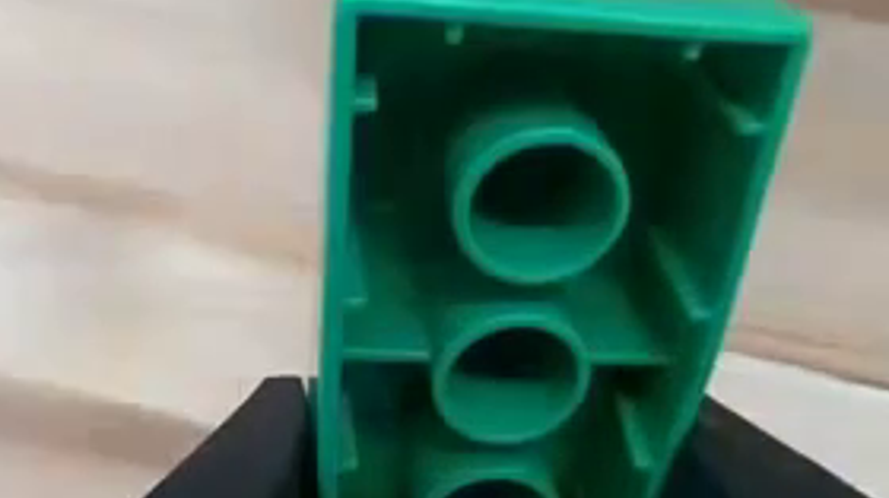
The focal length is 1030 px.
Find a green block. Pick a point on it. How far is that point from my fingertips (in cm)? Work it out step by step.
Where the fingertips would meet: at (463, 415), depth ≈ 10.9 cm
Green block: at (566, 68), depth ≈ 7.9 cm
Forward = object depth − fingertip depth = 7.9 − 10.9 = -3.0 cm
Right of the fingertips ≈ 0.5 cm
Down from the fingertips ≈ -3.2 cm
Straight-line distance = √(forward² + right² + down²) = √((-3.0)² + 0.5² + (-3.2)²) = 4.4 cm
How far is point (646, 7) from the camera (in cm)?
7.0
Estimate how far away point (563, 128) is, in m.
0.07
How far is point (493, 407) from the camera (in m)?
0.09
